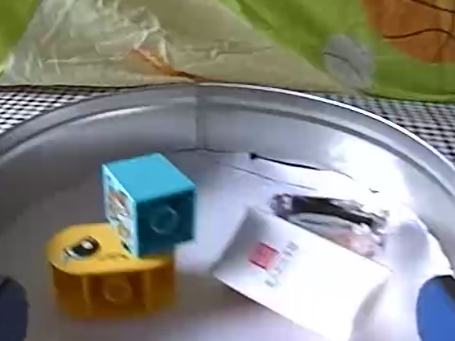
1. To centre the blue block at pixel (150, 205) in a zoomed-in view, which direction should the image itself be dragged, left or right?
right
2. Scanning the image from left to right, is the white card at pixel (307, 289) passed before the blue block at pixel (150, 205)?
no
3. Sweeping a sheet leftward across the whole view, which ends up covered last: the yellow block at pixel (110, 285) or the white card at pixel (307, 289)?
the yellow block
